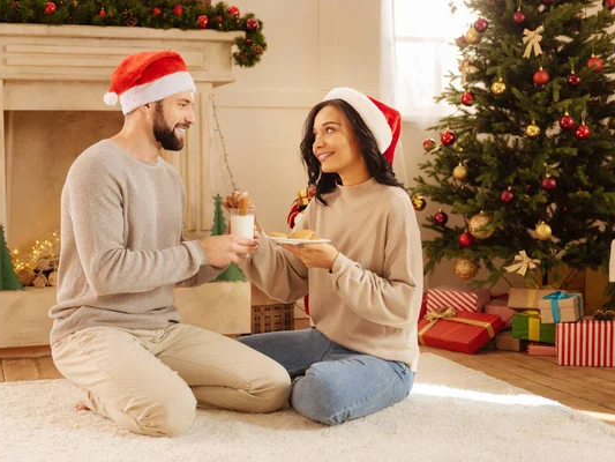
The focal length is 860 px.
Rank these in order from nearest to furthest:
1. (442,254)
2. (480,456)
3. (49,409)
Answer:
(480,456) < (49,409) < (442,254)

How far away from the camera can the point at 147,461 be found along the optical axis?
7.05ft

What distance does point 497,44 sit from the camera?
4.09m

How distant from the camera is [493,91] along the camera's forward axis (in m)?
3.99

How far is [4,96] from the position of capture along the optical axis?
3764 mm

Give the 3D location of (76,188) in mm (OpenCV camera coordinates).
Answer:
(-658, -120, 2432)

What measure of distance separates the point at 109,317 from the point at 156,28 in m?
1.79

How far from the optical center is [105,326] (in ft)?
8.20

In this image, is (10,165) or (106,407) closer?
(106,407)

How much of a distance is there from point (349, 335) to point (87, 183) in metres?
0.93

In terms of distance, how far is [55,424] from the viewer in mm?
2513

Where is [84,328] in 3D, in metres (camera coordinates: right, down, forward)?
(-0.65, 0.29, 2.50)

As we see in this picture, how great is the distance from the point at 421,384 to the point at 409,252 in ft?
2.15

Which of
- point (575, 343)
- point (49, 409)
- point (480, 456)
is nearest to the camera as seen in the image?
point (480, 456)

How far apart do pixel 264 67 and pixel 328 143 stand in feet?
6.88

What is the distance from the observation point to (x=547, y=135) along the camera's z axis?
4009 millimetres

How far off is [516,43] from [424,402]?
1.99 m

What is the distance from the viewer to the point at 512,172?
391 centimetres

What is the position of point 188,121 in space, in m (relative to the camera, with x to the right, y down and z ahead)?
(-0.38, -0.35, 2.73)

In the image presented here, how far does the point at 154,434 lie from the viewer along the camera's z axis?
2355mm

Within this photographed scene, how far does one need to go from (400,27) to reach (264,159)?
1.09m

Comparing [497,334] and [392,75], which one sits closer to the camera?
[497,334]
